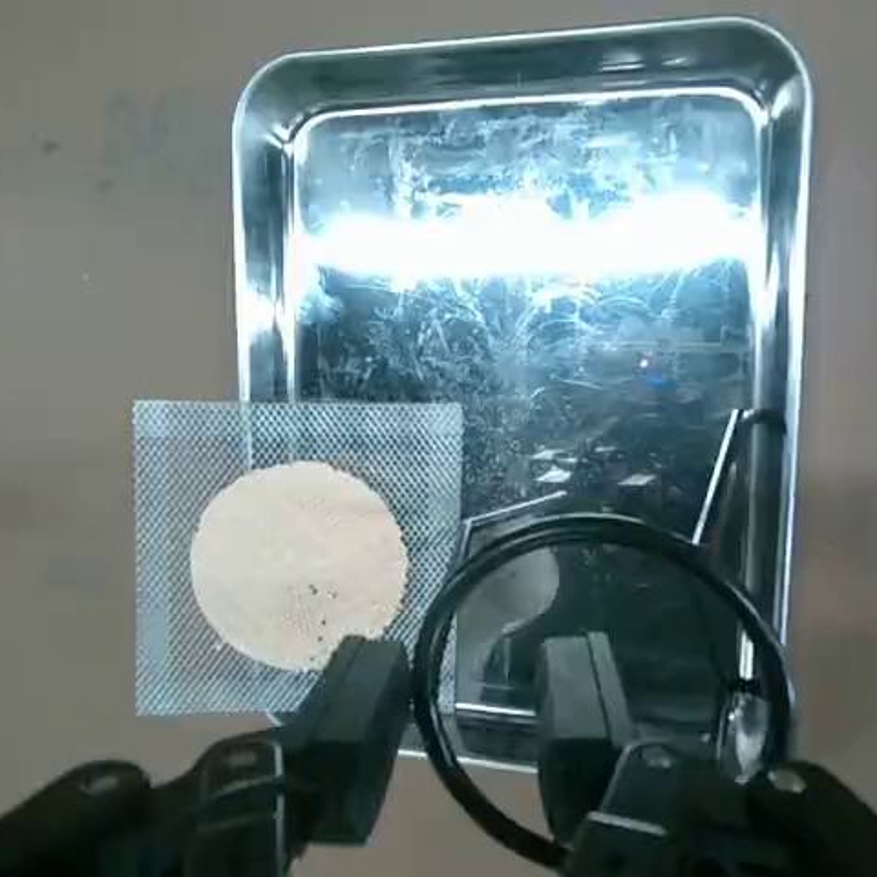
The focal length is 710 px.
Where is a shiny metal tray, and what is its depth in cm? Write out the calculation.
Position in the image: (538, 229)
Opposite edges: (237, 305), (803, 326)
Size in the image = sqrt((803 - 237)^2 + (326 - 305)^2) = 566 px
Physical size ≈ 20.4 cm
Distance from the camera = focal length * physical size / size in the image = 710 * 20.4 / 566 = 25.6 cm
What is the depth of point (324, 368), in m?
0.285
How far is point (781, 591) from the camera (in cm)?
24.3
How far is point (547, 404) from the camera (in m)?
0.268
